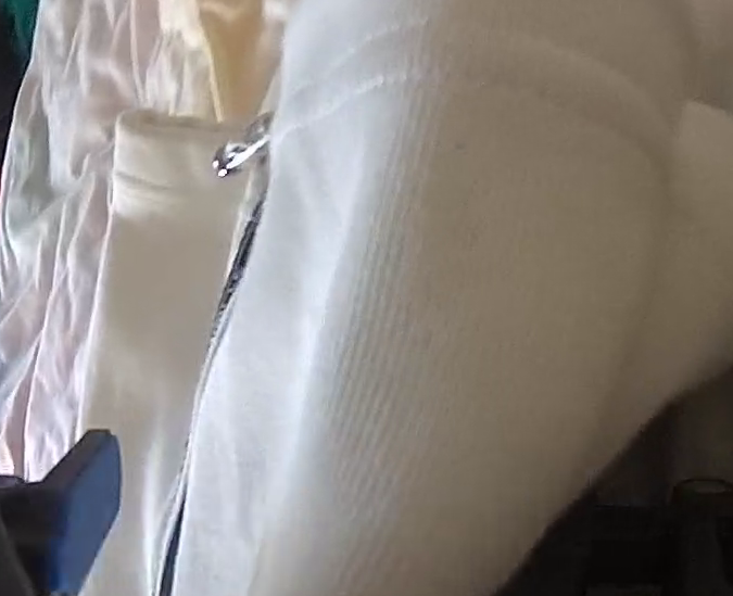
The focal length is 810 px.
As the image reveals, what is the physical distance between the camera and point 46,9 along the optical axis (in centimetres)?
55.2

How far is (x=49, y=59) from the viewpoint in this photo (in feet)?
1.723

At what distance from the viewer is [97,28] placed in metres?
0.440

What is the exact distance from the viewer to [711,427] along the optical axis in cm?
11.7

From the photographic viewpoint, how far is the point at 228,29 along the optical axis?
0.911 ft

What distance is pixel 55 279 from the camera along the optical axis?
45.1cm

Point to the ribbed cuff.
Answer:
(439, 256)
